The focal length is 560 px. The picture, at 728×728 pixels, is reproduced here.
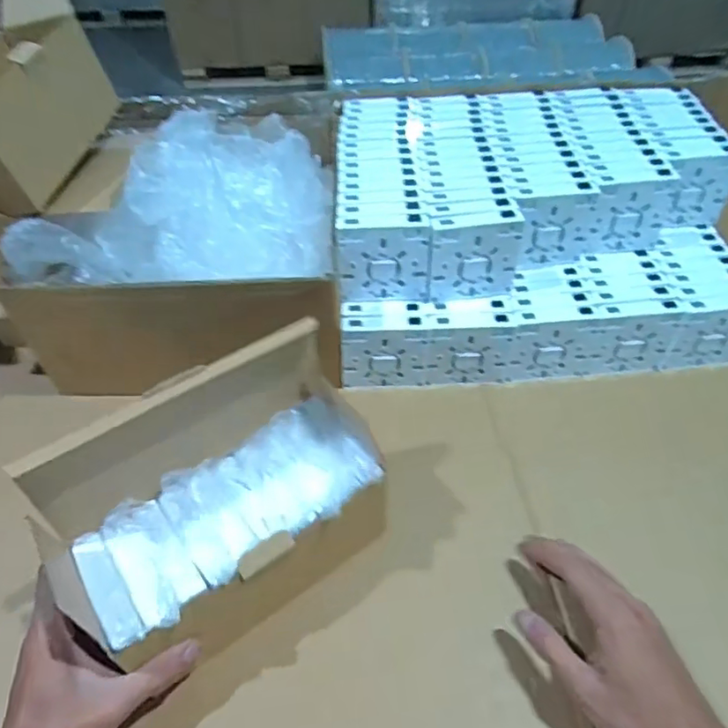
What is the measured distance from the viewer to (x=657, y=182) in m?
0.57

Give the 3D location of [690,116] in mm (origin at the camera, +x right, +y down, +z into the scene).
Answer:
(378, -286, 650)

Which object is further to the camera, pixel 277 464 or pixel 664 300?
pixel 664 300

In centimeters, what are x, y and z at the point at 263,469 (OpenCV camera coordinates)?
(-7.6, 8.0, 42.5)

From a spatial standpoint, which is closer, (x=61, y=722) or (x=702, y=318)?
(x=61, y=722)

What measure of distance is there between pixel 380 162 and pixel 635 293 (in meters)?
0.30

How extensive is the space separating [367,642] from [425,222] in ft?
1.18

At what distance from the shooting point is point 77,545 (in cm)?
38.4

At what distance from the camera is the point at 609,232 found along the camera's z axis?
0.61m

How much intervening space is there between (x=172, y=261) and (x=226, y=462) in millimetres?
220

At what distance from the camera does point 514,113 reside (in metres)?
0.67

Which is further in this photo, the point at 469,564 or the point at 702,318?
the point at 702,318

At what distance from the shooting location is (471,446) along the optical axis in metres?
0.55

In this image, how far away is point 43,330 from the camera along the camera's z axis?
1.739ft

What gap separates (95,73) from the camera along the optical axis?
60.8cm

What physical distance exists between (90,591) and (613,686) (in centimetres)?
33.8

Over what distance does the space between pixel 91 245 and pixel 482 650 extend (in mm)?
479

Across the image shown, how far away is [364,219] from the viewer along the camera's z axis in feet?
1.71

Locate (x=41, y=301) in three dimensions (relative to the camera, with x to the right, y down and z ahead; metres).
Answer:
(-0.291, -0.056, 0.507)

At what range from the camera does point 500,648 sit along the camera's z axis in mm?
422

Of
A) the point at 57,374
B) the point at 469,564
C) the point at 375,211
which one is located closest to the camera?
the point at 469,564

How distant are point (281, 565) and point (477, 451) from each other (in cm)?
21.6

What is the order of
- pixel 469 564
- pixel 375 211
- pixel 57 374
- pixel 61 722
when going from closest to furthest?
pixel 61 722 < pixel 469 564 < pixel 375 211 < pixel 57 374
